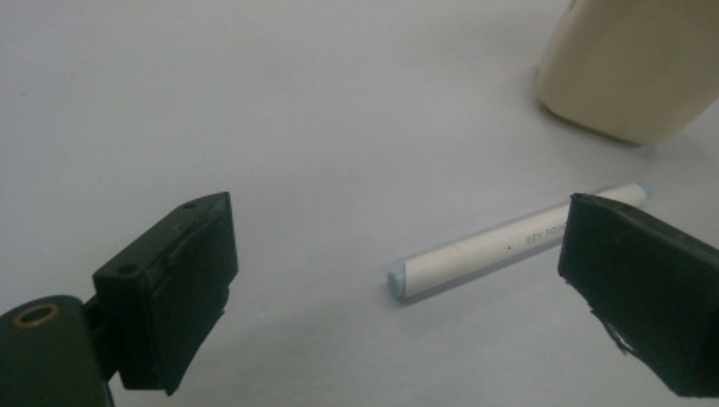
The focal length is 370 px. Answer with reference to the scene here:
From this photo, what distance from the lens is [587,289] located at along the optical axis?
0.283 feet

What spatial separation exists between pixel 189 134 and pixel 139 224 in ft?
0.177

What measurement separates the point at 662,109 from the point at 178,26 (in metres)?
0.286

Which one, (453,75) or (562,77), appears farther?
(453,75)

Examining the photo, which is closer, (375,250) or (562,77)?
(375,250)

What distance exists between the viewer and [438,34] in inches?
10.76

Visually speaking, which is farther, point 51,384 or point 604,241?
point 604,241

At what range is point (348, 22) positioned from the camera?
0.265m

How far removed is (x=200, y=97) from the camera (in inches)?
7.79

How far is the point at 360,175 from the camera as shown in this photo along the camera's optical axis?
0.588 feet

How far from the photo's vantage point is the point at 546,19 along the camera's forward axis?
318mm

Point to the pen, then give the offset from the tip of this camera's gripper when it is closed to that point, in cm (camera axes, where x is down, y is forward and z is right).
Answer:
(499,246), offset (1.6, 4.0, 4.8)

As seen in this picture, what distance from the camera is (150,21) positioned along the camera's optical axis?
234 mm

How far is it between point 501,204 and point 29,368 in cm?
17.5

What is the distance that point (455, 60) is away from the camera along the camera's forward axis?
255mm

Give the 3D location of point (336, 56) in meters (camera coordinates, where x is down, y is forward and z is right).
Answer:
(-0.095, 0.238, -0.015)

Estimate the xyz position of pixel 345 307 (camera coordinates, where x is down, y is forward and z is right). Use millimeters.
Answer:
(39, 138, -6)

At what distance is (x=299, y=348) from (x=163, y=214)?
8.0 cm
